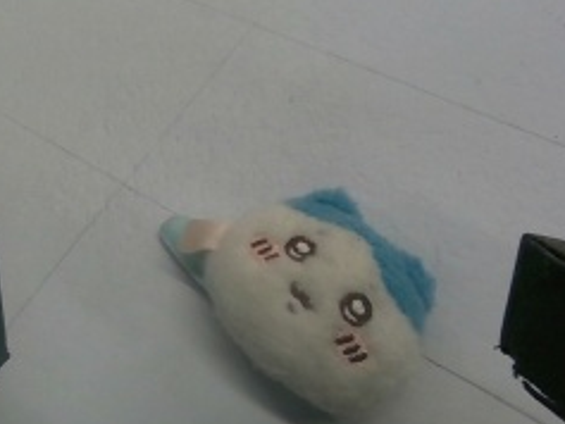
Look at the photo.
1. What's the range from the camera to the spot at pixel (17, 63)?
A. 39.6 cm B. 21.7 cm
B. 21.7 cm
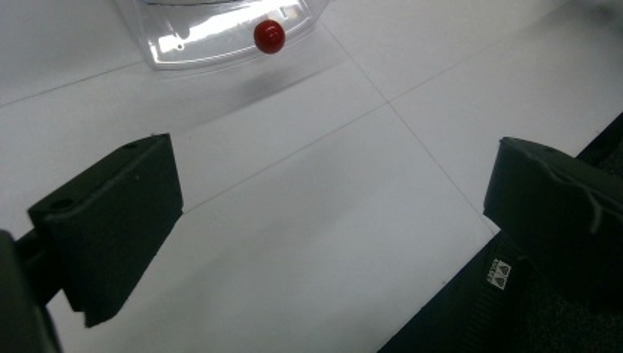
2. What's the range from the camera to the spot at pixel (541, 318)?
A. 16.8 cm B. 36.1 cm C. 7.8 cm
A. 16.8 cm
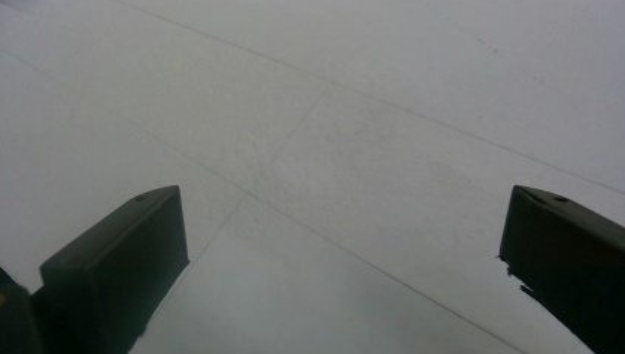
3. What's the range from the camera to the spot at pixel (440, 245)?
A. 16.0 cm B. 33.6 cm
A. 16.0 cm
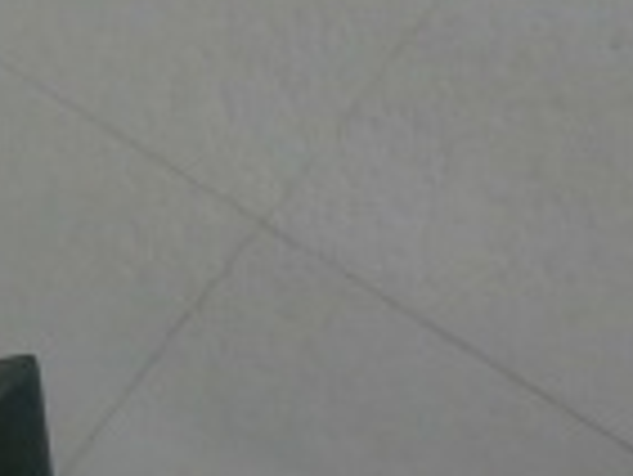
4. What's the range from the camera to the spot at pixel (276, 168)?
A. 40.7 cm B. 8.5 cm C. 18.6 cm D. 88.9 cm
C. 18.6 cm
